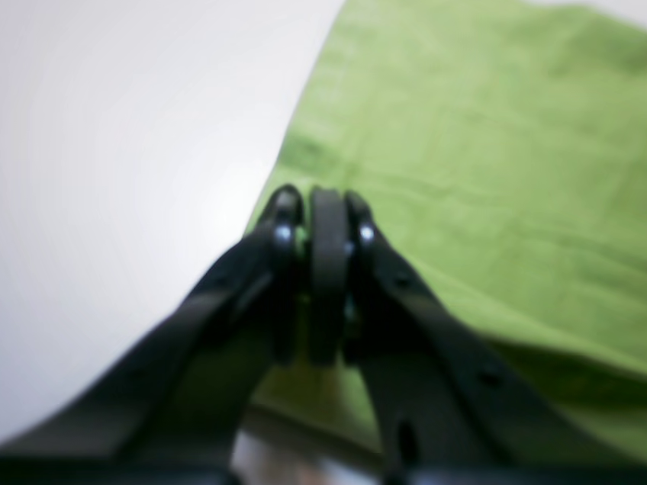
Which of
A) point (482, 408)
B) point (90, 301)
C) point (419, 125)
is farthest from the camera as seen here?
point (419, 125)

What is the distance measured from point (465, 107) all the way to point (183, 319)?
0.230 m

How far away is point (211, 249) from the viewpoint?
18.6 centimetres

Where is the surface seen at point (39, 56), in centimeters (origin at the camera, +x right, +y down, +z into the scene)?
(-16.3, -10.7, 23.2)

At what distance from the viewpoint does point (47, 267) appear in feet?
0.569

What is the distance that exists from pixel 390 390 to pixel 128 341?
11.9cm

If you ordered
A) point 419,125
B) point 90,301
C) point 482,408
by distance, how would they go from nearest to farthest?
point 482,408 < point 90,301 < point 419,125

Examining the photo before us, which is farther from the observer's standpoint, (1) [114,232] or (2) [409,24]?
(2) [409,24]

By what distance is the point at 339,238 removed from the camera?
0.325 feet

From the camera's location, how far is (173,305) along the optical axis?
17.2 centimetres

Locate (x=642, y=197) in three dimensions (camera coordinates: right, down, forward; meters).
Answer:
(0.178, -0.025, 0.235)

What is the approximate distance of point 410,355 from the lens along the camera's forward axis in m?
0.078

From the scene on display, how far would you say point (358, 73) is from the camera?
0.252 m

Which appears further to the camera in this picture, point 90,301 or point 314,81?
point 314,81

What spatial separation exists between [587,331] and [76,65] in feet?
0.987

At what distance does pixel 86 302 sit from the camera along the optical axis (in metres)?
0.168

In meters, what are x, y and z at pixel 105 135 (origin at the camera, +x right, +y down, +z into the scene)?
(-0.113, -0.055, 0.211)

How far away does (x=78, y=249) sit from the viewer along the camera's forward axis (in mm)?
179

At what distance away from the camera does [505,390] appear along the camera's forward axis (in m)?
0.061

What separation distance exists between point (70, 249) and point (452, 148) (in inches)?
7.88

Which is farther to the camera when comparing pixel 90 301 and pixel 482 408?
pixel 90 301

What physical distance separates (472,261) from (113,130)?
19.4cm

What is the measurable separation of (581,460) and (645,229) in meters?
0.226
